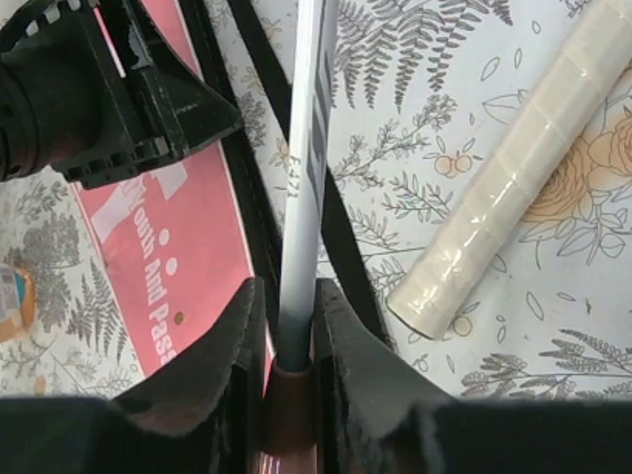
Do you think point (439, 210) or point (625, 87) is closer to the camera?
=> point (625, 87)
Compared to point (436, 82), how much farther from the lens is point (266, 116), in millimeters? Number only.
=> 73
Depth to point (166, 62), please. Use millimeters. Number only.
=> 322
